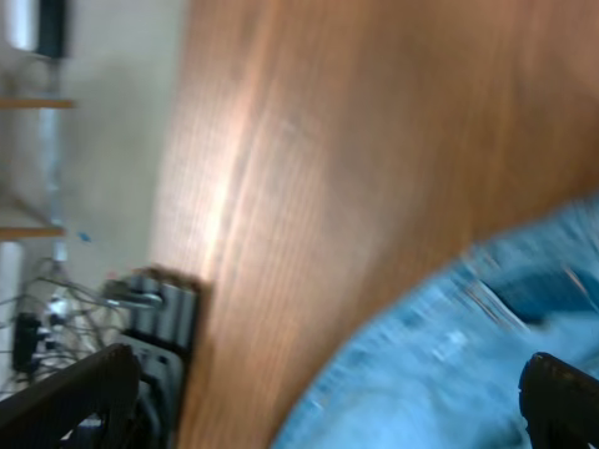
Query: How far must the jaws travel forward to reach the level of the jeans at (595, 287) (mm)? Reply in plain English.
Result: The jeans: 155 mm.
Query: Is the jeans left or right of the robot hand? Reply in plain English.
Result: Right, I think.
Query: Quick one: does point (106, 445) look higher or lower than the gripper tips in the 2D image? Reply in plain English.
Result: Point (106, 445) is lower in the 2D image.
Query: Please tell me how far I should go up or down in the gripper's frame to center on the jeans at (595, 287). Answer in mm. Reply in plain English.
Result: It's 85 mm down.
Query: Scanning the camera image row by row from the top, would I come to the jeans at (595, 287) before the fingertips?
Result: Yes.
